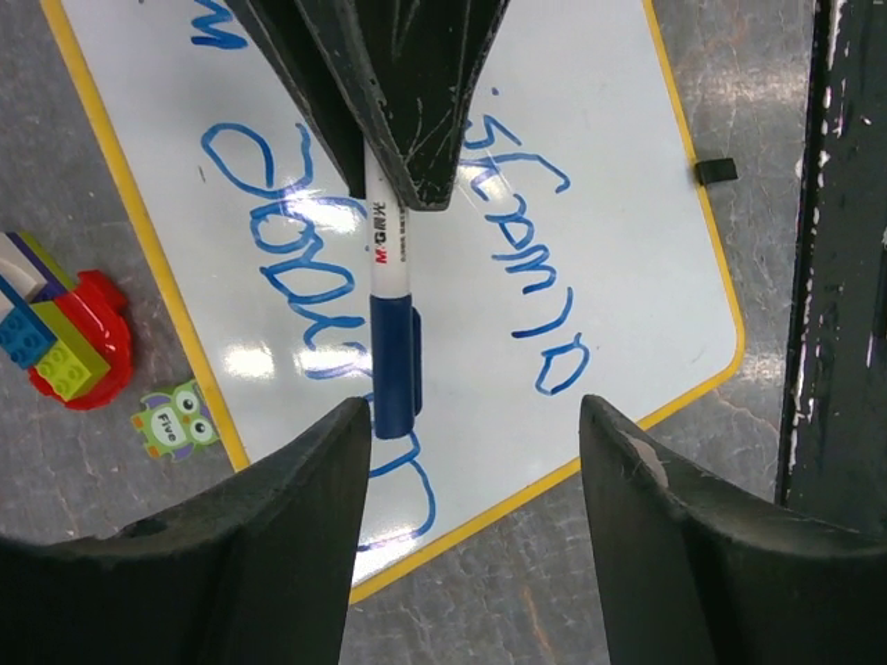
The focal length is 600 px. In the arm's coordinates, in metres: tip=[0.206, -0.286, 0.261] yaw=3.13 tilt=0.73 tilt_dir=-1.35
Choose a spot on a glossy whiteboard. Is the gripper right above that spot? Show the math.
Glossy whiteboard: at (575, 304)
Spot straight below the gripper: (534, 325)
Error right in the image ≈ 0.018 m
Error up in the image ≈ 0.008 m
Image right, in the arm's axes = (cos(yaw), sin(yaw)) = (cos(3.13), sin(3.13)) = (-1.000, 0.012)
Image up, in the arm's axes = (-sin(yaw), cos(yaw)) = (-0.012, -1.000)
Move = error right × image right + error up × image up = 0.018 × (-1.000, 0.012) + 0.008 × (-0.012, -1.000) = (-0.018, -0.008) m
New position = tip + move = (0.206, -0.286) + (-0.018, -0.008) = (0.188, -0.294) m
Length of the move = √((-0.018)² + (-0.008)²) = 0.01970 m
Lined up (within 0.02 m)? 0.01970 < 0.02, so yes
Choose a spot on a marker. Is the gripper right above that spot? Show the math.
Marker: at (395, 324)
Spot straight below the gripper: (534, 325)
Error right in the image ≈ -0.020 m
Error up in the image ≈ 0.021 m
Image right, in the arm's axes = (cos(yaw), sin(yaw)) = (cos(3.13), sin(3.13)) = (-1.000, 0.012)
Image up, in the arm's axes = (-sin(yaw), cos(yaw)) = (-0.012, -1.000)
Move = error right × image right + error up × image up = -0.020 × (-1.000, 0.012) + 0.021 × (-0.012, -1.000) = (0.020, -0.021) m
New position = tip + move = (0.206, -0.286) + (0.020, -0.021) = (0.226, -0.307) m
Length of the move = √(0.020² + (-0.021)²) = 0.029 m
Lined up (within 0.02 m)? 0.029 ≥ 0.02, so no
